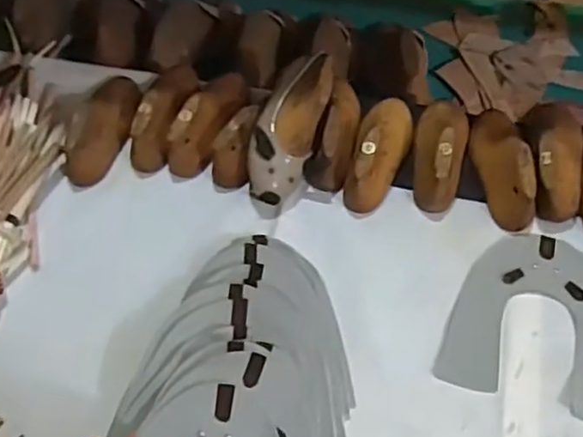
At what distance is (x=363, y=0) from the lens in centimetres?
106.0

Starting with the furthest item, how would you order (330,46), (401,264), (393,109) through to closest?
(330,46), (393,109), (401,264)

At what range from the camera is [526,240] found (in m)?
0.59

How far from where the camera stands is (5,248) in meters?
0.57

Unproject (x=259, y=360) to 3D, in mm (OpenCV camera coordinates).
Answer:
(-24, 107, 474)

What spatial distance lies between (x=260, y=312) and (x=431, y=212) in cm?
19.6

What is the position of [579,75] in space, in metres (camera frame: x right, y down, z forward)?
(0.407, -0.202, 0.908)

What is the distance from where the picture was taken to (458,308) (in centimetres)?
55.0

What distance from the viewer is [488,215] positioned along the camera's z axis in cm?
60.9

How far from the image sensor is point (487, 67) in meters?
0.89

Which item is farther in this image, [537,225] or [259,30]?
[259,30]

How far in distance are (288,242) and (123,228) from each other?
0.16 meters

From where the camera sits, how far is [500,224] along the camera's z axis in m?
0.60

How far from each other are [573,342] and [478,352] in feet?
0.27

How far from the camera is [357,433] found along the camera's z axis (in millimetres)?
491

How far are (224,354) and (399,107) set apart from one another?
1.047 feet

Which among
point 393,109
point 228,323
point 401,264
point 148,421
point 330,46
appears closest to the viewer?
point 148,421

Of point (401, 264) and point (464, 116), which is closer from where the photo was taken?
point (401, 264)

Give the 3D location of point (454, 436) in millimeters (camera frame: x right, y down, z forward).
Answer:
(129, 172, 492)

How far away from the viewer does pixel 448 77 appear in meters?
0.90

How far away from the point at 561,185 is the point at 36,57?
0.57 meters

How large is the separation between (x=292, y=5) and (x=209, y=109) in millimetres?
481

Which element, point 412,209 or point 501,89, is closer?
point 412,209
